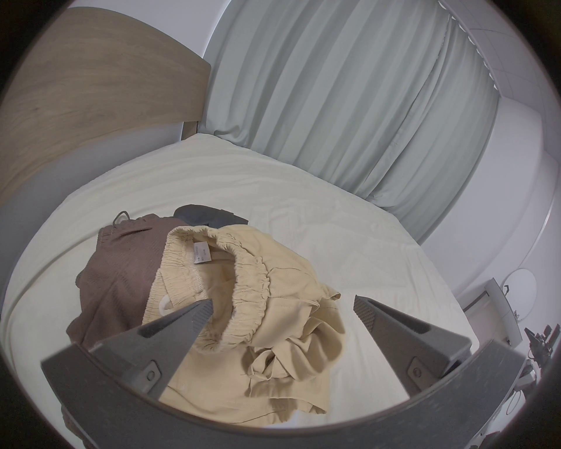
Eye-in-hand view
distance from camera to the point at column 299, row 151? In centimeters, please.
roughly 107.3 centimetres
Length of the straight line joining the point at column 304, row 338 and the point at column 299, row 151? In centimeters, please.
roughly 115.8 centimetres
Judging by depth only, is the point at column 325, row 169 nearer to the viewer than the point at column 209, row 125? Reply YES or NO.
NO
